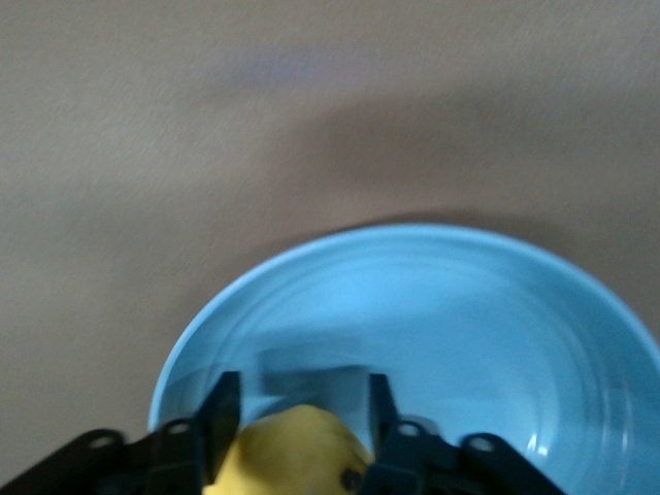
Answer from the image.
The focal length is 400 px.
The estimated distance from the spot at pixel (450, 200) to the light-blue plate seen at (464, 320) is 4.7 cm.
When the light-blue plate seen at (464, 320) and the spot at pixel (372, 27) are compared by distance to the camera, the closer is the spot at pixel (372, 27).
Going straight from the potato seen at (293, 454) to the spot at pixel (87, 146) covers 13.8 cm.
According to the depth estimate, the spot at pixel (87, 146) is 15.3 cm from the camera.
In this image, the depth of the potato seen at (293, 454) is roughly 13.6 cm.
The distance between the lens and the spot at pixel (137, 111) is 14.8 cm.
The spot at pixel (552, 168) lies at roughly 14.1 cm from the camera.
